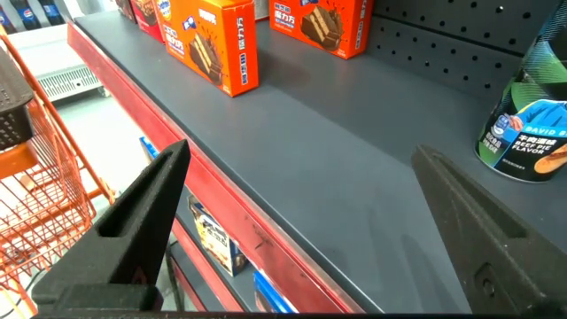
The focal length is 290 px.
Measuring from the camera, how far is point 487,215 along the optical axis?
0.09 meters

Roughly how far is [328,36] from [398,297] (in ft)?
1.16

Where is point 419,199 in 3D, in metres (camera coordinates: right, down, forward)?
(0.113, 0.036, 0.240)

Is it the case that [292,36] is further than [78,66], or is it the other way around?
[78,66]

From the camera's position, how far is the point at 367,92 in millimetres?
356

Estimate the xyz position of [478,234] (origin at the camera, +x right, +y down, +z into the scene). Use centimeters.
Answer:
(5.6, 2.2, 8.2)

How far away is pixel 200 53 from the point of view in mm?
347

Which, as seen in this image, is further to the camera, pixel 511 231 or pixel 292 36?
pixel 292 36

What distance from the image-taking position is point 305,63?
1.337ft

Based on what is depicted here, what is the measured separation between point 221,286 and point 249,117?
1.426 feet

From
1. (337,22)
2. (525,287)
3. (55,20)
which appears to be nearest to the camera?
(525,287)

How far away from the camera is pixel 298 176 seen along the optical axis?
0.26 meters

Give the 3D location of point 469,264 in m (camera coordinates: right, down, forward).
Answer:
(0.056, 0.033, 0.087)

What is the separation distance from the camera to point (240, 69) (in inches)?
12.73

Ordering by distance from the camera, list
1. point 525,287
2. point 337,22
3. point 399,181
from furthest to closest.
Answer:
point 337,22 → point 399,181 → point 525,287

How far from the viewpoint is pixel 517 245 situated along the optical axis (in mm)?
74

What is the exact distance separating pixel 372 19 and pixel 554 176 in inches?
10.94

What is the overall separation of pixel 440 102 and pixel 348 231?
0.731ft

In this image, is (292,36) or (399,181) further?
(292,36)

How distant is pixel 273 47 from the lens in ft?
1.46

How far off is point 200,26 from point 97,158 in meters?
1.32

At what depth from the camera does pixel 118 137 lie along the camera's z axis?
144.3 centimetres

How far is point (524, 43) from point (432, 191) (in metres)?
0.30
